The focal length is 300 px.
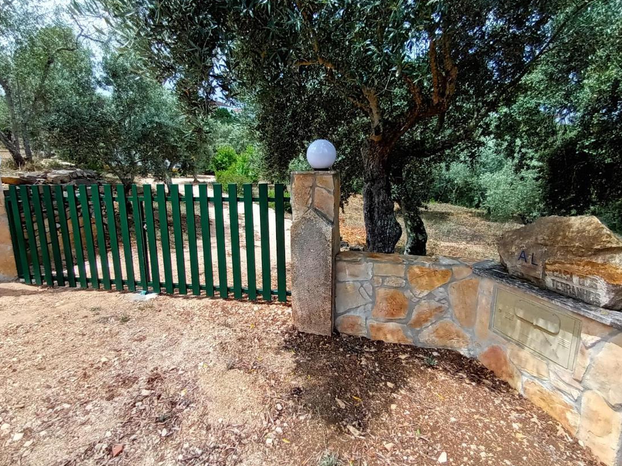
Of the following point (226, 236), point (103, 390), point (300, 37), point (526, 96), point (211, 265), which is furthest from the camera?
point (226, 236)

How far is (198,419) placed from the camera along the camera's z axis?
182cm

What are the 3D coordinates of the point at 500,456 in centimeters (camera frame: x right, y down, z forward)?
(100, 118, 165)

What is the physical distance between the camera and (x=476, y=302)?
231cm

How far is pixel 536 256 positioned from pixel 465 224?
28.2 feet

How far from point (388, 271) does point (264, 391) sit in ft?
4.18

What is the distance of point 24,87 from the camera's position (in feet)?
20.9

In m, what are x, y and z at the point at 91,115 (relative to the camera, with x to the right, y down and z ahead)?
(-4.55, -2.44, 6.11)

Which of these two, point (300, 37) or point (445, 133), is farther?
point (445, 133)

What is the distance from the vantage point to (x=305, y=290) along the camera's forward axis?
2598mm

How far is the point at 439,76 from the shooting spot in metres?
3.15

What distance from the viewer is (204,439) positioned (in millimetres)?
1700

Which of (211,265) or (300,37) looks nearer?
(300,37)

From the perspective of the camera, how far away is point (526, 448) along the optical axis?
1.70 m

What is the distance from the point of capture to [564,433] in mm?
1769

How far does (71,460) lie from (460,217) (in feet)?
38.3

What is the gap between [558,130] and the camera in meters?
5.35

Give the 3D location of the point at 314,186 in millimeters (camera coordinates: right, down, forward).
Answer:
(23, -388, 2474)

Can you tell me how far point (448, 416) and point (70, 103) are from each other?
7.83 metres

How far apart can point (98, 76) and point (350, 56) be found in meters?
6.29

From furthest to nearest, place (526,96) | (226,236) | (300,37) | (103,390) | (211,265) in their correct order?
(226,236), (526,96), (211,265), (300,37), (103,390)

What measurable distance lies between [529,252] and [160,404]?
2531 mm

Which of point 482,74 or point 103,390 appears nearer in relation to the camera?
point 103,390
